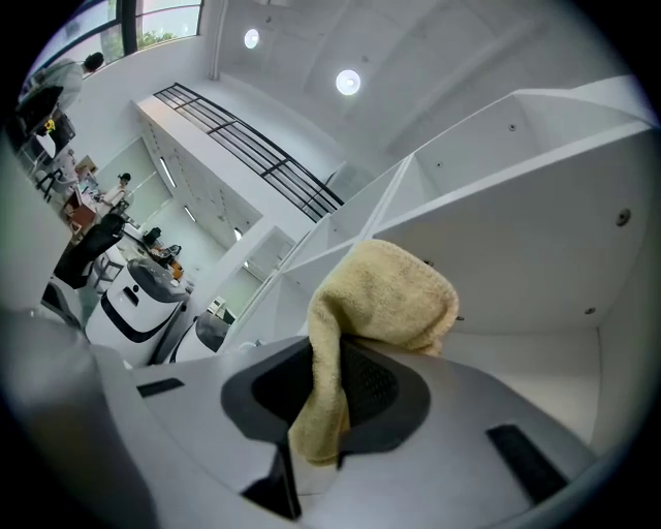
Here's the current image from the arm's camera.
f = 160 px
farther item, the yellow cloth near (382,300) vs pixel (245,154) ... Pixel (245,154)
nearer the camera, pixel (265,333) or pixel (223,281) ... Pixel (265,333)
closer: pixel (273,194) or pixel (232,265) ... Pixel (232,265)
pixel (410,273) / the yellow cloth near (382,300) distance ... 0.02 meters
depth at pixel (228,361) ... 0.06 meters
